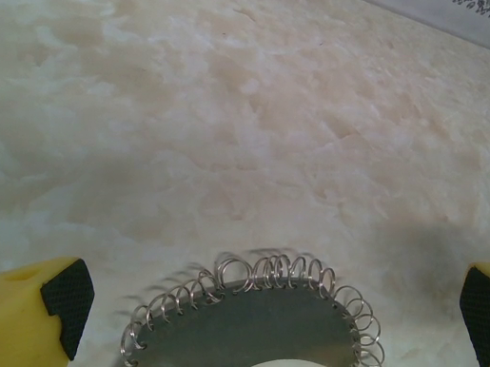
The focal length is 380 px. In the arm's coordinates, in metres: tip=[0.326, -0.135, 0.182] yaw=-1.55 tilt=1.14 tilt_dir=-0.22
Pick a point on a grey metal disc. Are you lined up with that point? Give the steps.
Grey metal disc: pixel (252, 328)
Going straight down, the gripper lands at: (139, 350)
Offset right in the image ≈ 0.070 m
Offset up in the image ≈ 0.019 m
Image right, in the arm's axes = (cos(yaw), sin(yaw)) = (cos(-1.55), sin(-1.55)) = (0.021, -1.000)
Image up, in the arm's axes = (-sin(yaw), cos(yaw)) = (1.000, 0.021)
Move = offset right × image right + offset up × image up = 0.070 × (0.021, -1.000) + 0.019 × (1.000, 0.021) = (0.020, -0.070) m
Target = tip + move = (0.326, -0.135) + (0.020, -0.070) = (0.346, -0.205) m
Distance to move = √(0.020² + (-0.070)²) = 0.073 m
Lined up (within 0.02 m)? 0.073 ≥ 0.02, so no
